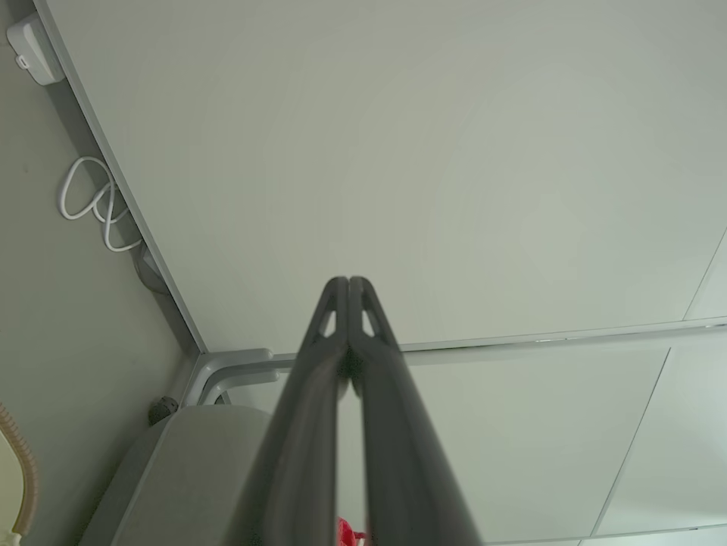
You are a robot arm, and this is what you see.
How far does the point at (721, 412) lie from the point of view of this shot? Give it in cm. About 101.1cm.
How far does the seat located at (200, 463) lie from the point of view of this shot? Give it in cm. About 60.9cm.
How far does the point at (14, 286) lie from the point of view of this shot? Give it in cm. About 52.2cm.
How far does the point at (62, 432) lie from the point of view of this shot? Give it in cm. About 58.0cm.
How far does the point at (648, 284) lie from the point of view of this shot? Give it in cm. About 80.1cm.
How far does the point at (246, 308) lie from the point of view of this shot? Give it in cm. About 85.3cm.
